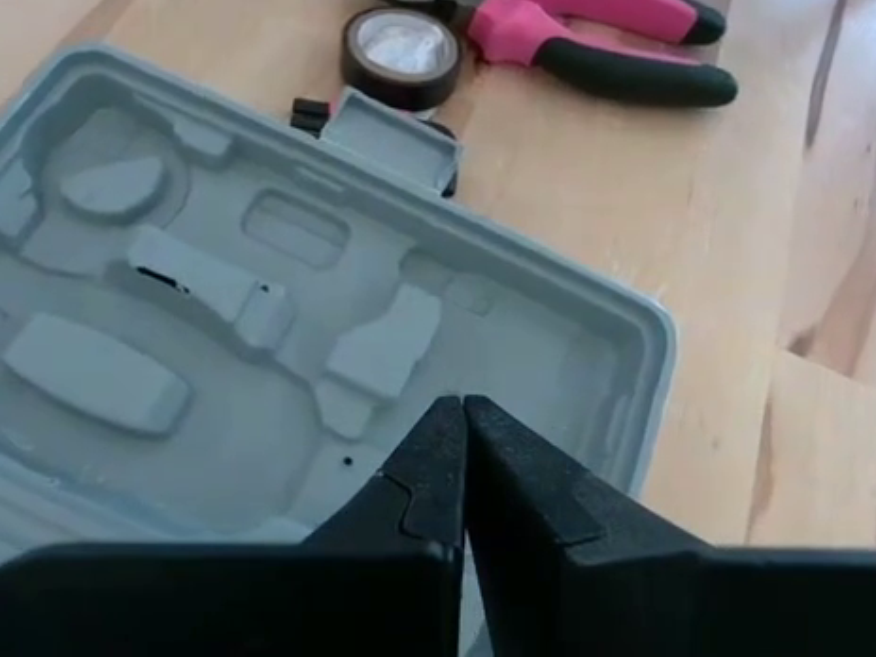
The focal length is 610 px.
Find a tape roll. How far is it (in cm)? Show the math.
Pixel: (399, 65)
Edges: (342, 45), (458, 71)
Apparent size = sqrt((458 - 342)^2 + (71 - 45)^2) = 119 px
Physical size ≈ 4.3 cm
Distance = focal length * physical size / apparent size = 610 * 4.3 / 119 = 22.0 cm
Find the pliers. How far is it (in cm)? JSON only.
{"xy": [505, 8], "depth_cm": 23.0}
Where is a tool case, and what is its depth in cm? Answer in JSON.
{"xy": [182, 297], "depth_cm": 17.3}
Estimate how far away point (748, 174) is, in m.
0.244
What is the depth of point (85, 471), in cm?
16.4
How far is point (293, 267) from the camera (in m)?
0.192
